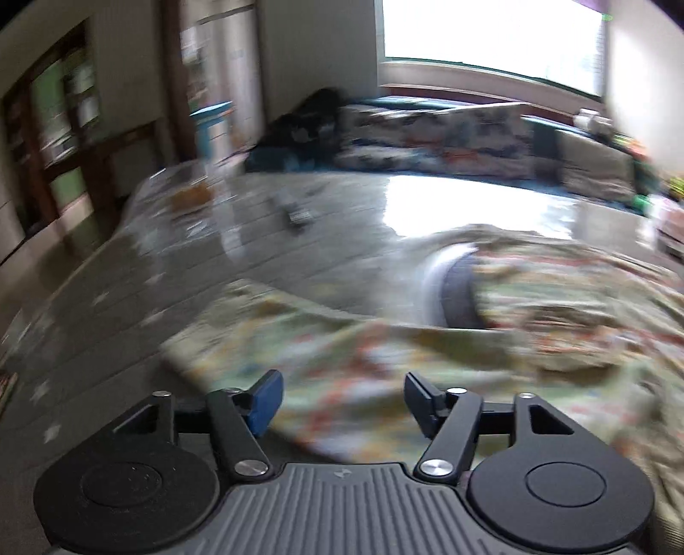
The range from the camera to the surface at (349,346) is 22.7 centimetres.
Seen from the camera, the surface at (472,100) lies at a depth of 179.5 centimetres.
The distance from the surface at (349,299) to the round dark inset at pixel (457,294) is 10.1 centimetres.
